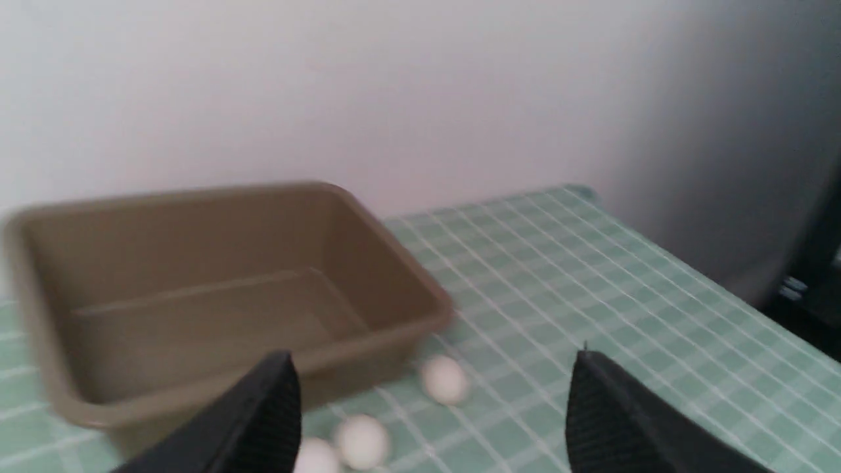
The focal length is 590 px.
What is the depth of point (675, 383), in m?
0.622
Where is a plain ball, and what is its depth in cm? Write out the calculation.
Pixel: (360, 439)
Endpoints: (338, 452), (387, 432)
Span in the image = √((387 − 338)² + (452 − 432)²) = 53 px
Actual span ≈ 3.8 cm
Distance from the camera = focal length × actual span / span in the image = 590 × 3.8 / 53 = 42.3 cm
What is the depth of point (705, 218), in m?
1.217
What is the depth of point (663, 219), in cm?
112.1
